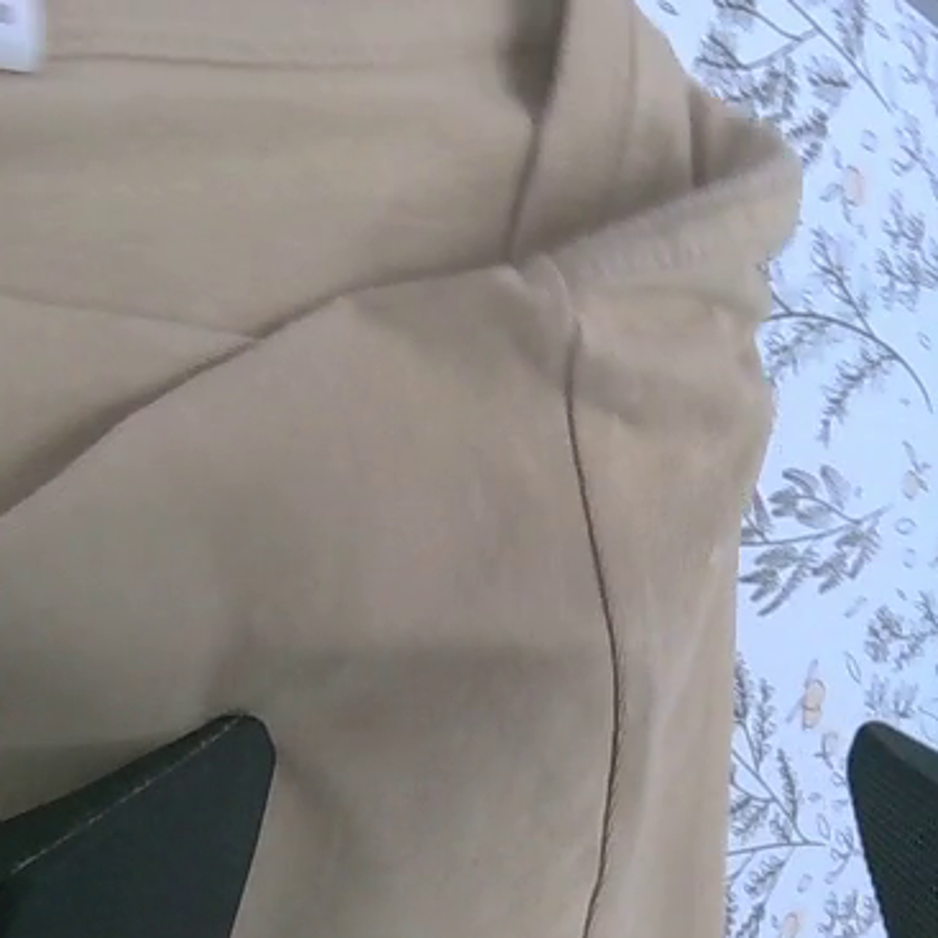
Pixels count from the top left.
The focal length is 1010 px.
Q1. Across the image, toward the tan cloth at <274, 359>, which way does the white label at <1, 47> need to go? Left or right?
A1. Right

Q2. In the picture, does the path from the white label at <1, 47> to the tan cloth at <274, 359> go down or up?
A2. Down

